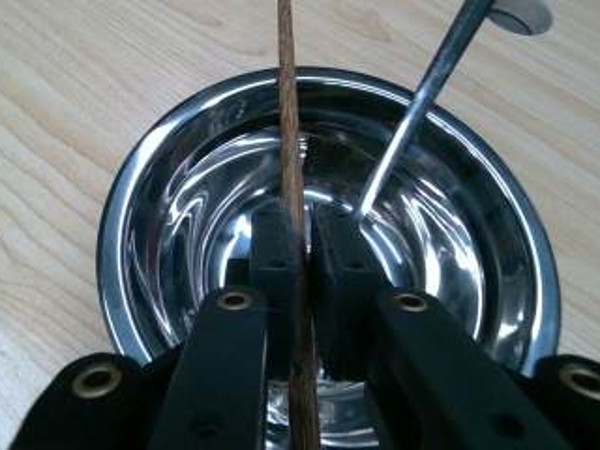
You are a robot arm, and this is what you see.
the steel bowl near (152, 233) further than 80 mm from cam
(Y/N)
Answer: Y.
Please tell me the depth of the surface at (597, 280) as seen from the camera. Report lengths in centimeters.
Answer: I'd say 19.4 cm.
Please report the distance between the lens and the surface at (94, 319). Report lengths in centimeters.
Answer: Its depth is about 14.9 cm.
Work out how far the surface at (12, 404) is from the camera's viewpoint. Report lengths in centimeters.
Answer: Depth: 13.2 cm.
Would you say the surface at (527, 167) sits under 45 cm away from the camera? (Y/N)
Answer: Y.
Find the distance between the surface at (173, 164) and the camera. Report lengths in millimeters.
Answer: About 133 mm from the camera.
